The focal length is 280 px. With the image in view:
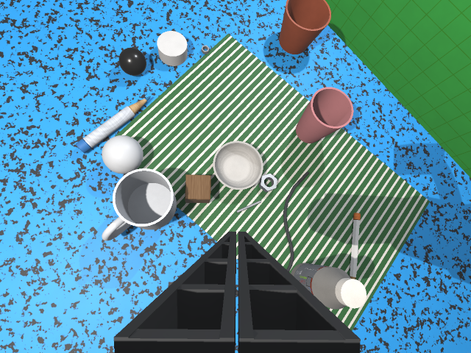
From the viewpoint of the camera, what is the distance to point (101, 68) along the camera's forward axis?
477mm

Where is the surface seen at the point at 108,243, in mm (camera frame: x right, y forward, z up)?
(-186, 415, -98)

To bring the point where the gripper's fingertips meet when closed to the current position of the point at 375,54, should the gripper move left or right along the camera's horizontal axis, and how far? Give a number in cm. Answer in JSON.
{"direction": "right", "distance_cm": 35.3}

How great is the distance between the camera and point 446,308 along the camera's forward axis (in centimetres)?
46.8

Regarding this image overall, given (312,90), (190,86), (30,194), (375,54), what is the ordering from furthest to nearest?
(375,54) → (312,90) → (190,86) → (30,194)

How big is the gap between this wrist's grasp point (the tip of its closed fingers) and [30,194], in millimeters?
402

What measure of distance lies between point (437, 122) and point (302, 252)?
0.531 metres

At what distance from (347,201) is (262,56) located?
30.6 cm

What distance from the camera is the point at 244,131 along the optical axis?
48.8 centimetres

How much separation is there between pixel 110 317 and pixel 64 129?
29.0cm

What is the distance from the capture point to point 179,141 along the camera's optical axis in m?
0.467

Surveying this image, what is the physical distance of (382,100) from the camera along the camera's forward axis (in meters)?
0.547

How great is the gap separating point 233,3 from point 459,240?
0.599 meters

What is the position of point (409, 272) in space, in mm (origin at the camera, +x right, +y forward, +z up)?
(288, 473, -160)

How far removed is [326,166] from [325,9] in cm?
26.9

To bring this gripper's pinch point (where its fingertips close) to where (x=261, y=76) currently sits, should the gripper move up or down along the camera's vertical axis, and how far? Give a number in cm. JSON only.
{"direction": "up", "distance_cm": 21.9}

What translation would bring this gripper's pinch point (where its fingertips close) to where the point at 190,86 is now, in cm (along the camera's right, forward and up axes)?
(-7.9, 34.5, 19.4)

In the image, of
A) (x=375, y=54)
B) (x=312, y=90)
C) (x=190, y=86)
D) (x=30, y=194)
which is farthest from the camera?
(x=375, y=54)

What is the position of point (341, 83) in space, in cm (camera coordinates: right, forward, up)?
(20.1, 54.2, 17.7)

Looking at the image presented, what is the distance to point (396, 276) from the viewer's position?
46.9cm

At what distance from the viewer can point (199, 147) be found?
1.540 ft

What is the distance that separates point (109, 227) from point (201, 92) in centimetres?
26.9

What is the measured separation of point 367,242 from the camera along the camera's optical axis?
474 millimetres

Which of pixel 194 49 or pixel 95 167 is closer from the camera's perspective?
pixel 95 167

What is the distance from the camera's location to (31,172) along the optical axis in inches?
16.65

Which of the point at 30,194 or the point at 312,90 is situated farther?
the point at 312,90

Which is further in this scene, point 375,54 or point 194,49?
point 375,54
